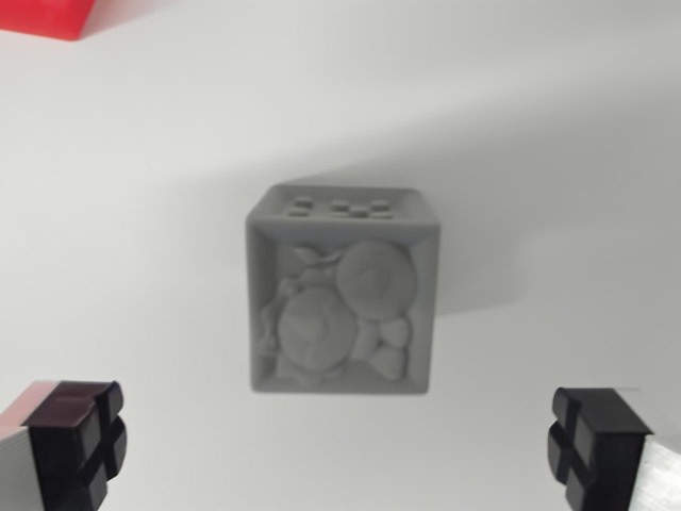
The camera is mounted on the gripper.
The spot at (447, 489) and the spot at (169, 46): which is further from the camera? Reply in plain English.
The spot at (447, 489), I'd say.
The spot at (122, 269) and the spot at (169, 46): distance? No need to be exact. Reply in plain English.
I get 84 mm.
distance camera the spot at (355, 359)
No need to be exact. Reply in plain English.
It's 161 mm away.
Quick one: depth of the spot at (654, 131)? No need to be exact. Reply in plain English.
It's 192 mm away.
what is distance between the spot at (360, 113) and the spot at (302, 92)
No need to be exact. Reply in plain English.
Somewhere around 21 mm.
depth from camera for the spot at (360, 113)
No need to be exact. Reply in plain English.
Somewhere near 190 mm.
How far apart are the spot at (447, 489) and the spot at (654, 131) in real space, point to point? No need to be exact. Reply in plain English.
They're about 164 mm apart.
